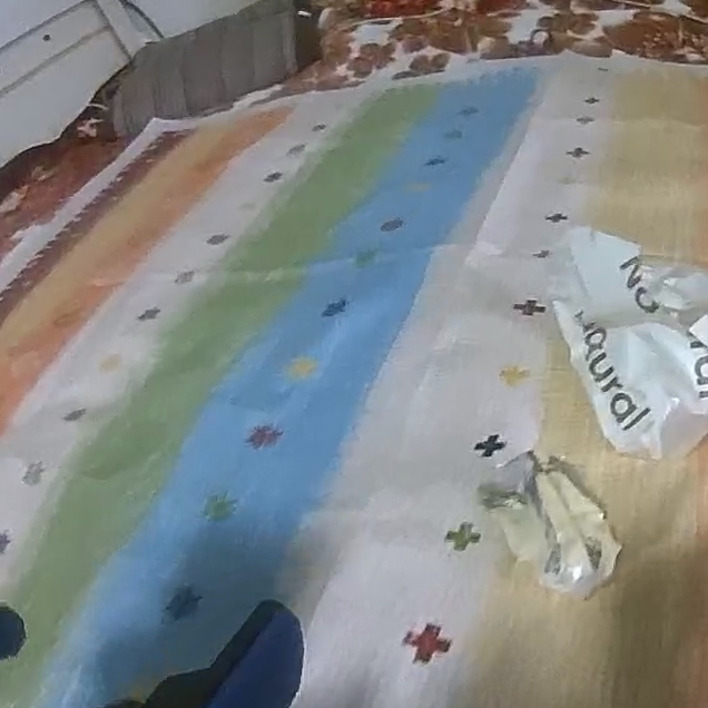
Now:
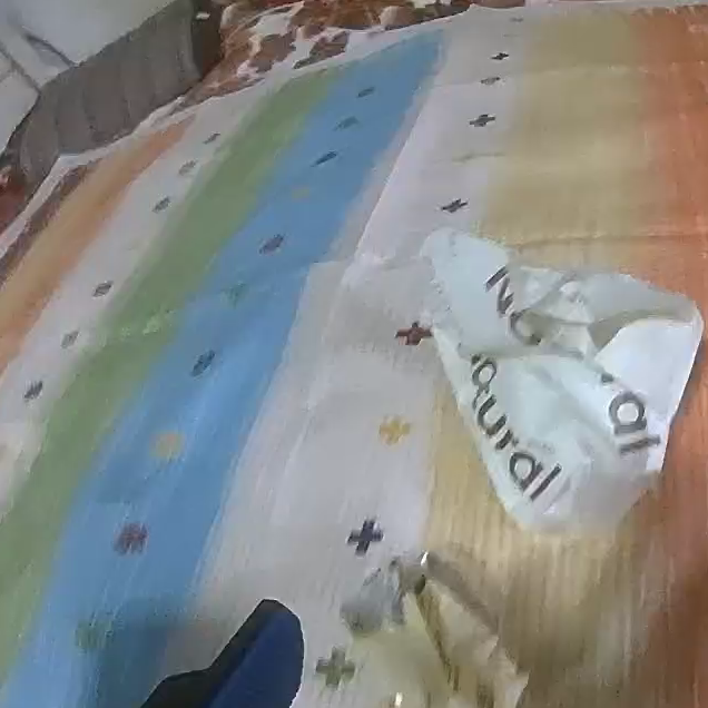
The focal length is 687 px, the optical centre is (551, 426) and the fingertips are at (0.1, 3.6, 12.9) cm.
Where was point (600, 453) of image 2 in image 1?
[683, 398]
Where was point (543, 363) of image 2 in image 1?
[649, 329]
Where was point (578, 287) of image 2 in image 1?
[677, 281]
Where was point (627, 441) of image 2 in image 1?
[705, 389]
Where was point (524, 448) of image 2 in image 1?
[625, 391]
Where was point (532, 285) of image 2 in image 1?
[647, 274]
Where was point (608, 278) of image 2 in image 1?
[703, 276]
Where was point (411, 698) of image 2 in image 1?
[533, 551]
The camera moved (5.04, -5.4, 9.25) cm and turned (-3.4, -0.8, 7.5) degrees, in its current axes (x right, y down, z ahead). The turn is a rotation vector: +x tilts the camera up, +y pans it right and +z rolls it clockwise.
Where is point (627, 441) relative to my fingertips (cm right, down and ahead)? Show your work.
Match in image 1: (705, 389)
Lens distortion: small
Without the rotation = (705, 389) rotated by (3.4, 0.8, -7.5) degrees = (707, 327)
Shift in y = 327 − 441 = -114 px
Pixels from centre = 327 − 426 = -99 px
Depth = (focal length × move down − pixels from centre × move ahead) ÷ shift = (687 × (-5.4) − (-99) × 9.25) ÷ (-114) = (-3709.8 − (-915.75)) ÷ (-114) = -2794.05 ÷ (-114) = 24.5 cm
Right of the camera = (x − centre x) × depth ÷ focal length = (627 − 551) × 24.5 ÷ 687 = 2.7 cm
Down from the camera = (y − centre y) × depth ÷ focal length = (441 − 426) × 24.5 ÷ 687 = 0.5 cm
Offset = (right, down, depth) − fingertips = (2.7, 0.5, 24.5) − (0.1, 3.6, 12.9) = (2.6, -3.1, 11.6) cm
If I closed now, would that point be between the fingertips? no
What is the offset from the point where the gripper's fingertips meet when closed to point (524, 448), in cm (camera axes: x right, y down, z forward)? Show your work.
Match in image 1: (625, 391)
Lens distortion: small
Without the rotation = (625, 391) rotated by (3.4, 0.8, -7.5) degrees = (627, 340)
Shift in y = 340 − 448 = -108 px
Pixels from centre = 340 − 426 = -86 px
Depth = (focal length × move down − pixels from centre × move ahead) ÷ shift = (687 × (-5.4) − (-86) × 9.25) ÷ (-108) = (-3709.8 − (-795.5)) ÷ (-108) = -2914.3 ÷ (-108) = 27.0 cm
Right of the camera = (x − centre x) × depth ÷ focal length = (524 − 551) × 27.0 ÷ 687 = -1.1 cm
Down from the camera = (y − centre y) × depth ÷ focal length = (448 − 426) × 27.0 ÷ 687 = 0.9 cm
Offset = (right, down, depth) − fingertips = (-1.1, 0.9, 27.0) − (0.1, 3.6, 12.9) = (-1.2, -2.7, 14.1) cm
If I closed now, would that point be between the fingertips? no
